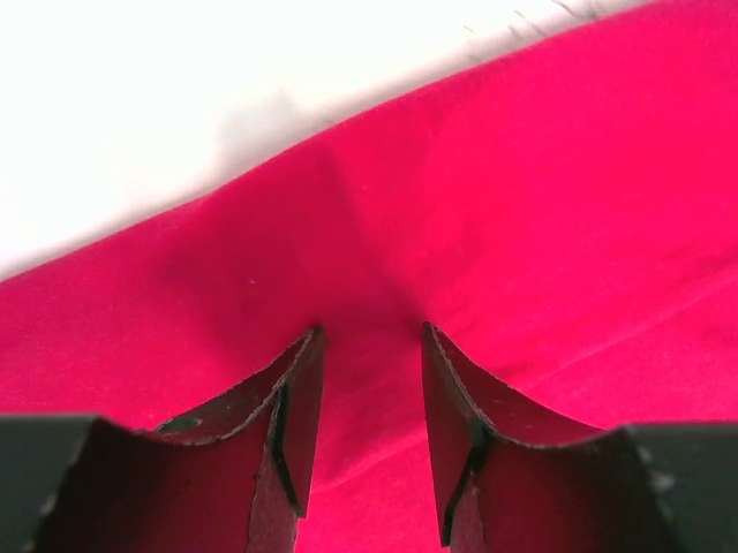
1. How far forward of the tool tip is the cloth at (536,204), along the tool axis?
2.4 centimeters
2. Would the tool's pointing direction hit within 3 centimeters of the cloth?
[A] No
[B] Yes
A
